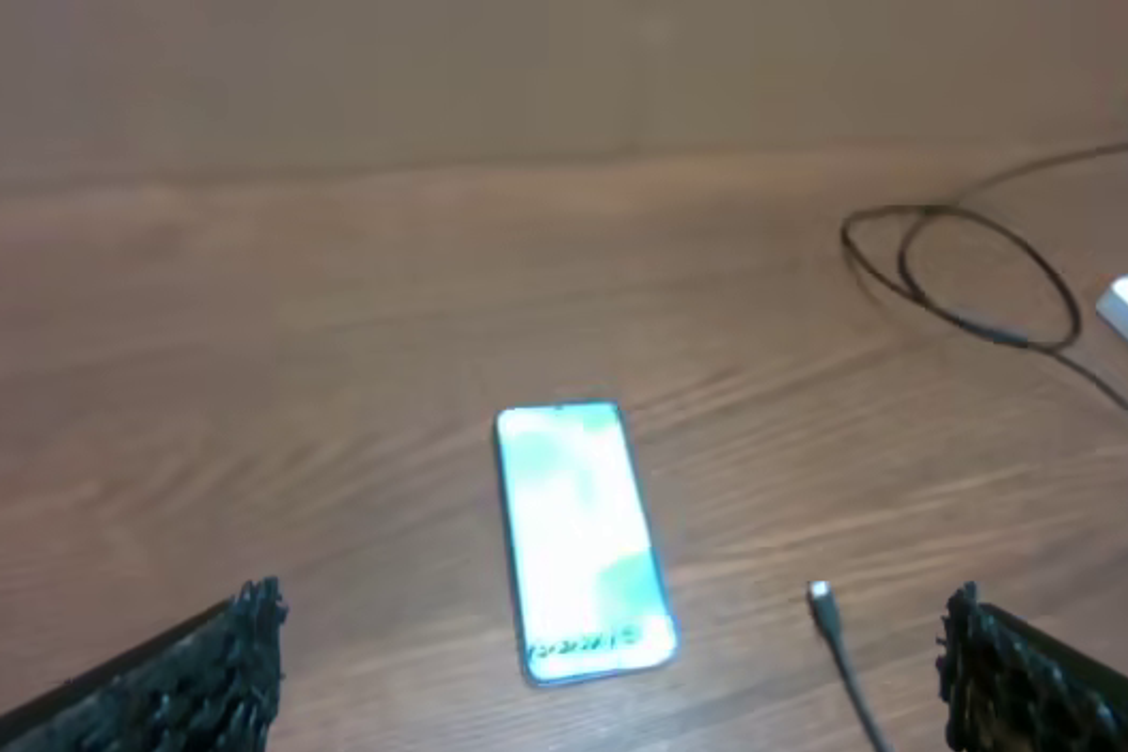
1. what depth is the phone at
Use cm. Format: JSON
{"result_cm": 37.0}
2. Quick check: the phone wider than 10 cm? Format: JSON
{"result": false}
